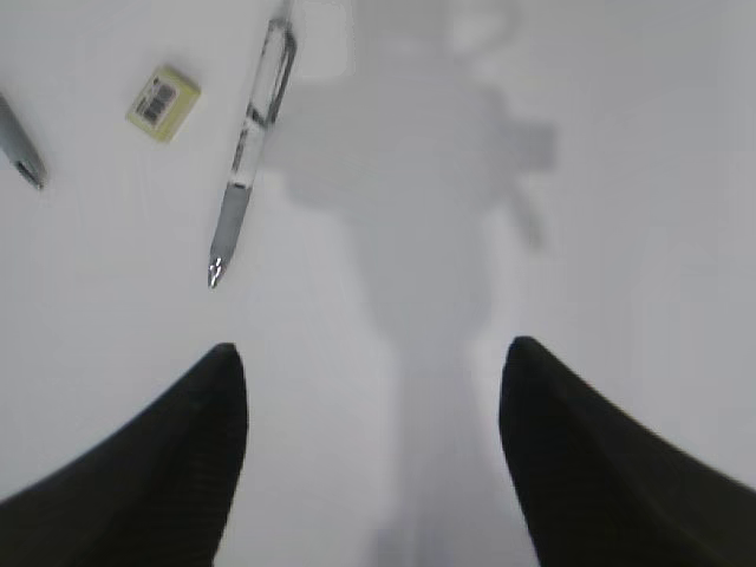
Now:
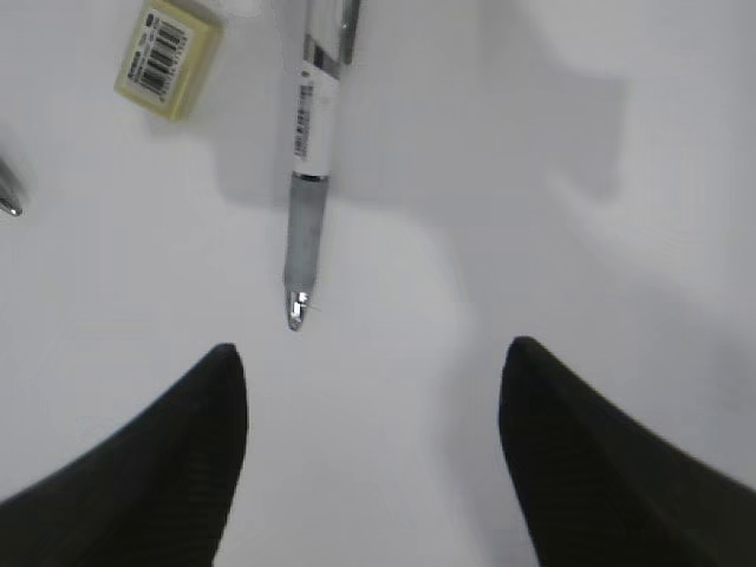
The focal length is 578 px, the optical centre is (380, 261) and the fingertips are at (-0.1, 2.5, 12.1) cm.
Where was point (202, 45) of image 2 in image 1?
[185, 99]
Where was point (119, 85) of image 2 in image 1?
[128, 115]
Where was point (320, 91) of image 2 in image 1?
[252, 134]
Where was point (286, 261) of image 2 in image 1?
[214, 237]
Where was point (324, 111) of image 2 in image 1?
[253, 146]
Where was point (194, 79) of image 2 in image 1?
[177, 118]
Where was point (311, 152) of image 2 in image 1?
[241, 171]
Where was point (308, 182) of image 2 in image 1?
[238, 189]
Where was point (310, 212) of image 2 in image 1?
[236, 208]
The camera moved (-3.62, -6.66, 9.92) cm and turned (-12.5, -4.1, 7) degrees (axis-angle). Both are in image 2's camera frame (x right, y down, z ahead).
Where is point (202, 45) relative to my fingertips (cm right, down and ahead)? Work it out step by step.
In image 1: (185, 99)
Lens distortion: small
Without the rotation = (185, 99) rotated by (12.5, 4.1, -7) degrees = (188, -17)
Parallax in y = -17 - 45 = -62 px
Pixels from centre = -17 - 261 = -278 px
Depth = (focal length * move down - pixels from centre * move ahead) / parallax = (578 * (-6.66) - (-278) * 9.92) / (-62) = (-3849.48 - (-2757.76)) / (-62) = -1091.72 / (-62) = 17.6 cm
Right of the camera = (x - centre x) * depth / focal length = (202 - 380) * 17.6 / 578 = -5.4 cm
Down from the camera = (y - centre y) * depth / focal length = (45 - 261) * 17.6 / 578 = -6.6 cm
Offset = (right, down, depth) - fingertips = (-5.4, -6.6, 17.6) - (-0.1, 2.5, 12.1) = (-5.3, -9.1, 5.5) cm
Between the fingers? no
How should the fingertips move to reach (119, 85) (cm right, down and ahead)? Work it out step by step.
In image 1: (128, 115)
Lens distortion: small
Without the rotation = (128, 115) rotated by (12.5, 4.1, -7) degrees = (134, 10)
Parallax in y = 10 - 85 = -75 px
Pixels from centre = 10 - 261 = -251 px
Depth = (focal length * move down - pixels from centre * move ahead) / parallax = (578 * (-6.66) - (-251) * 9.92) / (-75) = (-3849.48 - (-2489.92)) / (-75) = -1359.56 / (-75) = 18.1 cm
Right of the camera = (x - centre x) * depth / focal length = (119 - 380) * 18.1 / 578 = -8.2 cm
Down from the camera = (y - centre y) * depth / focal length = (85 - 261) * 18.1 / 578 = -5.5 cm
Offset = (right, down, depth) - fingertips = (-8.2, -5.5, 18.1) - (-0.1, 2.5, 12.1) = (-8.1, -8.0, 6.0) cm
Between the fingers? no
